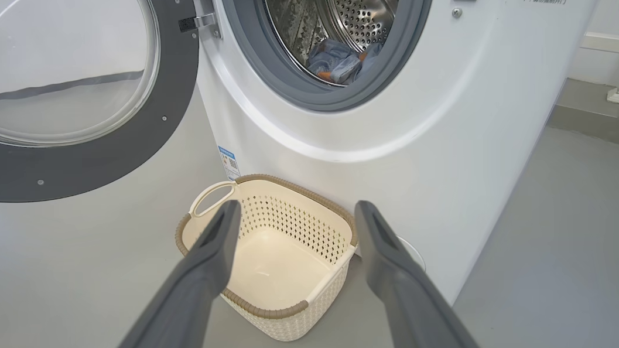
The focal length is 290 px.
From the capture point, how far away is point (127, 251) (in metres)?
0.590

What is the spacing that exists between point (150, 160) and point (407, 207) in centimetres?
80.3

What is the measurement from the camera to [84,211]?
0.701m

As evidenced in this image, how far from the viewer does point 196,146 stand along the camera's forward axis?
3.042ft

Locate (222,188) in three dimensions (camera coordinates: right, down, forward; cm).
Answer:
(-16.7, 2.9, 54.5)

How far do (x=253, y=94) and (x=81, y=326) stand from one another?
0.500 m

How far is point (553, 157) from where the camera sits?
2.462ft

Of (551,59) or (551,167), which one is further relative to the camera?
(551,167)

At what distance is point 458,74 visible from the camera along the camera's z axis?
274mm

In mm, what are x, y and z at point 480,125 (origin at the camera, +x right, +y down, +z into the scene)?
(160, -46, 277)

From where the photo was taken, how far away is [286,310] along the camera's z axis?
33.1cm

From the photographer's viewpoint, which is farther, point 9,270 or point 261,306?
point 9,270

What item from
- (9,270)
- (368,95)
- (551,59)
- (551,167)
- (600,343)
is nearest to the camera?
(551,59)

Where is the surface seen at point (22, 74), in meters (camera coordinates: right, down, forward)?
(-0.373, -0.130, 0.328)

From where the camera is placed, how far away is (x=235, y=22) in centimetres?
43.6

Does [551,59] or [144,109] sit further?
[144,109]

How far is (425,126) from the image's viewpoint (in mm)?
316

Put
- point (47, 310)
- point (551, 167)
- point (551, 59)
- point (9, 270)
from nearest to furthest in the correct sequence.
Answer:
point (551, 59) < point (47, 310) < point (9, 270) < point (551, 167)

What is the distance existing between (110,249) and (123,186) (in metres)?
0.249

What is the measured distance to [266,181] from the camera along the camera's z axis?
1.826ft

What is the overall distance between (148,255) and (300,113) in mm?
436

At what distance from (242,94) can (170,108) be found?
12.9 cm

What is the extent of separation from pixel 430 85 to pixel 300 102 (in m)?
0.195
